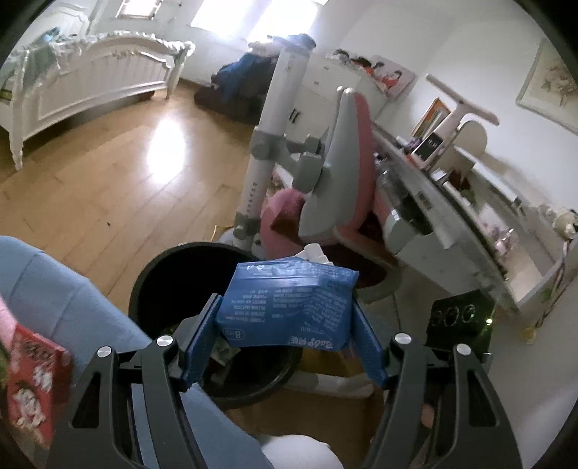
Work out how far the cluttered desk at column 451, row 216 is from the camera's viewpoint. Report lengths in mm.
210 mm
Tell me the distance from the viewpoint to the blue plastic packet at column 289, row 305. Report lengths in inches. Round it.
4 in
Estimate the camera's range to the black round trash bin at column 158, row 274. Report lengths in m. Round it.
0.32 m
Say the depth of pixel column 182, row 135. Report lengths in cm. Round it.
150 cm
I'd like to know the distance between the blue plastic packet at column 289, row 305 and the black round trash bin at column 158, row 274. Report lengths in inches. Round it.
12 in
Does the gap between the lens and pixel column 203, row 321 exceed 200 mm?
No
